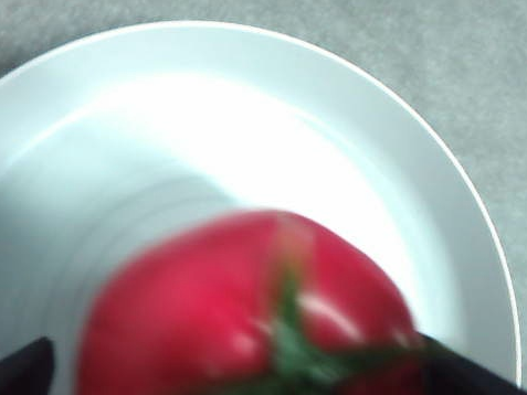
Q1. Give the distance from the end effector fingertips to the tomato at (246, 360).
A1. Around 3.6 centimeters to the tomato at (246, 360).

